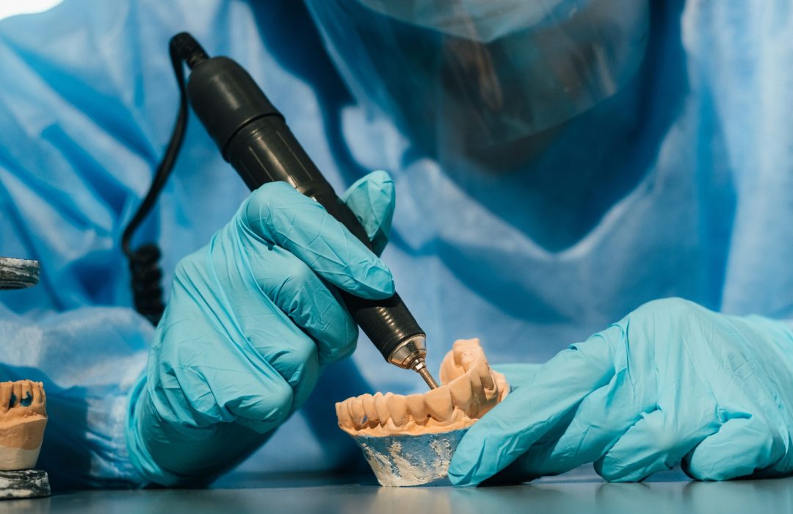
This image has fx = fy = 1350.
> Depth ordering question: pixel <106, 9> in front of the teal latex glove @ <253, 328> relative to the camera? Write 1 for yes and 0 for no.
0
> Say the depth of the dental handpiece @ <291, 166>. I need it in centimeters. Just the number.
52.6
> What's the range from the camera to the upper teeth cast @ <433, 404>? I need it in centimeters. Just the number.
46.8
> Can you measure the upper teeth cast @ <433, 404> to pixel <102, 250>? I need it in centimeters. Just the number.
25.5
